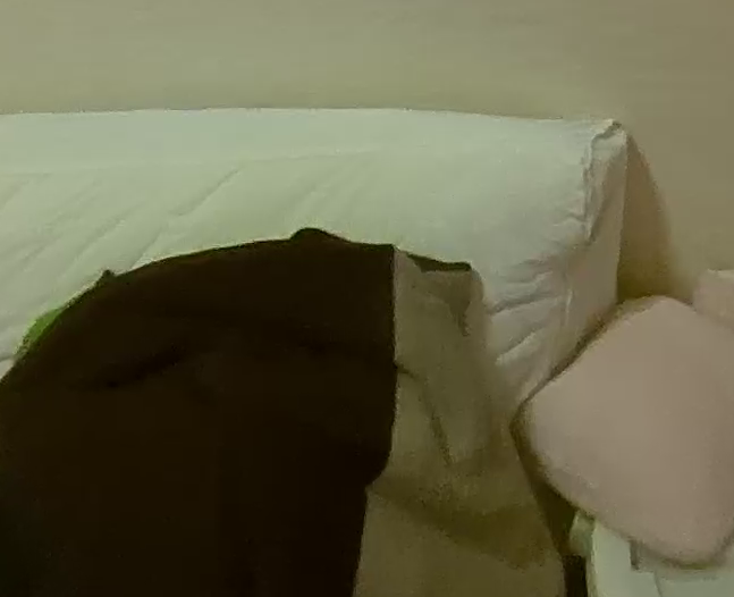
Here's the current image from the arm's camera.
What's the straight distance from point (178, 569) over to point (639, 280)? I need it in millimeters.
About 514mm, straight-line.

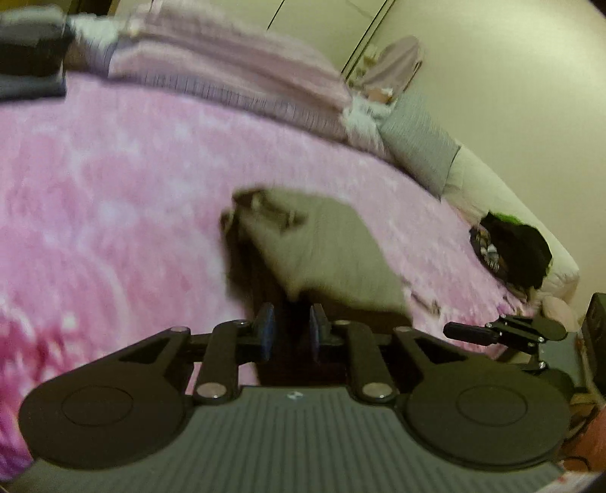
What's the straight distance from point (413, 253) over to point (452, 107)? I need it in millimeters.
About 1361mm, straight-line.

